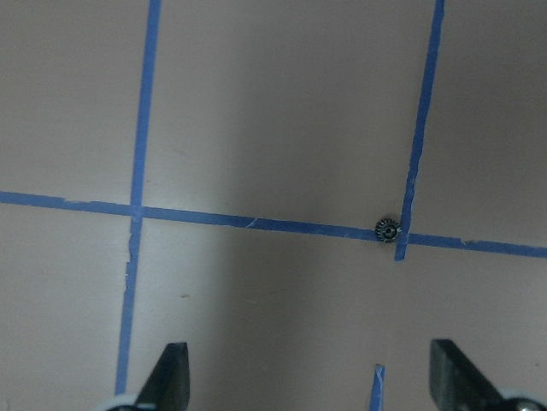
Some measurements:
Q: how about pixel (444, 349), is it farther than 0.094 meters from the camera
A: yes
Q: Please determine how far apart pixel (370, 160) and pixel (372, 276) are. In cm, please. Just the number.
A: 10.7
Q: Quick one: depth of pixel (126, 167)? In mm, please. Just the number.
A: 349
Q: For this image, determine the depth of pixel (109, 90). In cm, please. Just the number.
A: 34.2
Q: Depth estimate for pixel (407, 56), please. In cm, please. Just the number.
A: 34.7
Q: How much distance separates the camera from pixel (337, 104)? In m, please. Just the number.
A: 0.349
